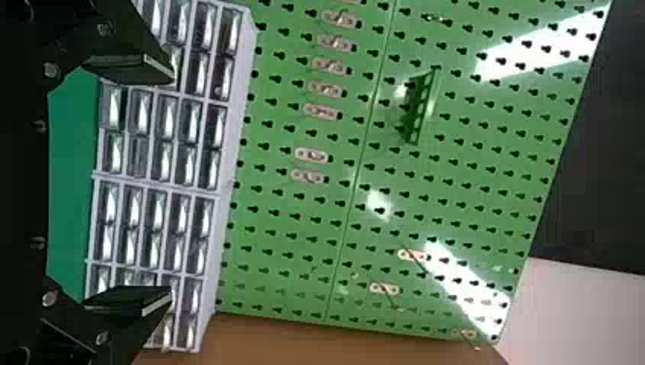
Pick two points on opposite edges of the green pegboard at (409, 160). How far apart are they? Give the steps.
Physical size ≈ 74.6 cm
Endpoints: (244, 148), (555, 171)
Size in the image = √((555 − 244)² + (171 − 148)²) = 312 px
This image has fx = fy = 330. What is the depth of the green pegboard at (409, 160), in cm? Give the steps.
Distance = focal length × physical size ÷ size in the image = 330 × 74.6 ÷ 312 = 78.9 cm
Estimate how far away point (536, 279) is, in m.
0.99
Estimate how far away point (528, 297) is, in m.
1.00
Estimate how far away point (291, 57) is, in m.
0.70
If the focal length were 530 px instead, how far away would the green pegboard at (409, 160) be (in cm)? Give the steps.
Distance = focal length × physical size ÷ size in the image = 530 × 74.6 ÷ 312 = 126.7 cm
